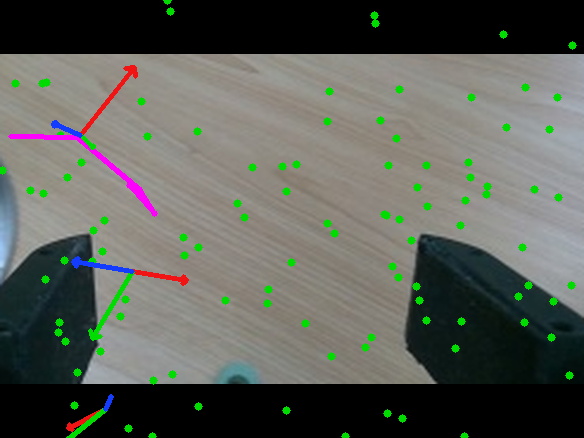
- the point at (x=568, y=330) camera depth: 74 mm.
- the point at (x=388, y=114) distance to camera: 257 mm.
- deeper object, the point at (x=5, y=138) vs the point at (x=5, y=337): The point at (x=5, y=138).
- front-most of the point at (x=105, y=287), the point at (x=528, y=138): The point at (x=105, y=287).
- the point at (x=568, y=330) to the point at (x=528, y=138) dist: 216 mm.
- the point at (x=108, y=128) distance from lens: 212 mm.
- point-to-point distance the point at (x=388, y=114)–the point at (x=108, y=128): 131 mm.
